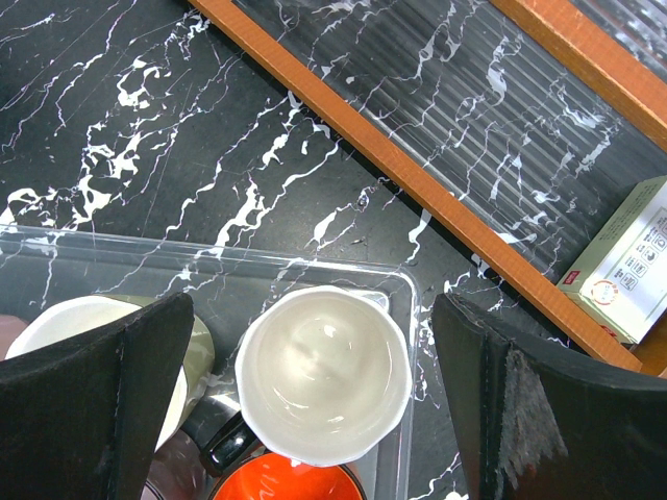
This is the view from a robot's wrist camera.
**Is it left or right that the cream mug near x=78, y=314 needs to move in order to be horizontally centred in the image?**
right

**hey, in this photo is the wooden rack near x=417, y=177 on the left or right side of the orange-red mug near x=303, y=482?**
right

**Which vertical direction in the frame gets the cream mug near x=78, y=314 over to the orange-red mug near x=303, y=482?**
down

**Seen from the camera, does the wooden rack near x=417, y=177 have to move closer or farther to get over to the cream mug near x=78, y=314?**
closer

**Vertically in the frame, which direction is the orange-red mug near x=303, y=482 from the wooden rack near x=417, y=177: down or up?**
down

